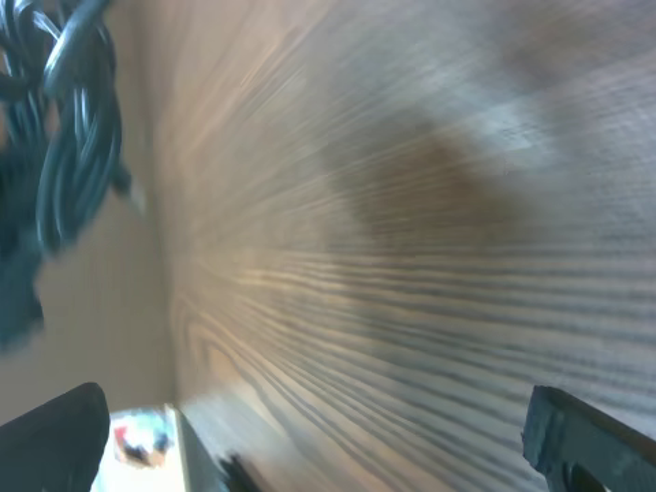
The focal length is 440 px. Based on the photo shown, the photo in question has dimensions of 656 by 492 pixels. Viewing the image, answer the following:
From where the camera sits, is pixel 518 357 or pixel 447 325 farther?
pixel 447 325

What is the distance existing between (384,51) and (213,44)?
26.5 cm

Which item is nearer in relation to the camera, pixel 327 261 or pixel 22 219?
pixel 22 219

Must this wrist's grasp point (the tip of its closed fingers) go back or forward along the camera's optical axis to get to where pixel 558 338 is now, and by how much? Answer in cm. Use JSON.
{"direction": "forward", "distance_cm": 3.5}

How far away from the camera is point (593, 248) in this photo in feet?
0.386

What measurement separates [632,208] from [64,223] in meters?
0.189

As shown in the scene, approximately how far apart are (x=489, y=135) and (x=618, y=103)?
3.9 cm

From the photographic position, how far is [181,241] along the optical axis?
642 millimetres

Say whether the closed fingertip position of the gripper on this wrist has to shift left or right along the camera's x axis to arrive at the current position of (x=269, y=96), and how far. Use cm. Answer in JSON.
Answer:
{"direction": "left", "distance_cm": 3.8}

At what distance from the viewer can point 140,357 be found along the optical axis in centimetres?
82.5

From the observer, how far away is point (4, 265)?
17.3 centimetres

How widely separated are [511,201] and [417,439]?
0.116m

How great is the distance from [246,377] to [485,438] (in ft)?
0.993

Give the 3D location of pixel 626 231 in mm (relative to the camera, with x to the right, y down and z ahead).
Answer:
(74, -4, 110)

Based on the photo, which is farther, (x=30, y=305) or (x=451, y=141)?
(x=30, y=305)

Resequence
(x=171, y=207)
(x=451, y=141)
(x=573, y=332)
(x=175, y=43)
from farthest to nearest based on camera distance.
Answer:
(x=171, y=207) → (x=175, y=43) → (x=451, y=141) → (x=573, y=332)

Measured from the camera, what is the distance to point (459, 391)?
6.63 inches

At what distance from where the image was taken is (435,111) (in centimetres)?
16.3

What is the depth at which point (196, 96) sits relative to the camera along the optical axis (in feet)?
1.547

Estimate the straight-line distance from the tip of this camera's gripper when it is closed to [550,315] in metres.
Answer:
0.077

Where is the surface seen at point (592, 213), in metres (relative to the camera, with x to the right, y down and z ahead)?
(0.070, -0.008, 0.117)

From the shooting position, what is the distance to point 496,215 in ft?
0.473

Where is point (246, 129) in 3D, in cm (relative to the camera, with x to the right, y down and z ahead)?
(-6.3, -9.1, 34.4)

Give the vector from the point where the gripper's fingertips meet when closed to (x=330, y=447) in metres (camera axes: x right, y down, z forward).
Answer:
(0.002, 0.091, 0.181)

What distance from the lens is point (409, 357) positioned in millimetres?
194

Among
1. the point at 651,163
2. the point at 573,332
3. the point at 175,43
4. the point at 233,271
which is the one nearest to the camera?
the point at 651,163

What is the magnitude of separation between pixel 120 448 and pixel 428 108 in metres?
2.205
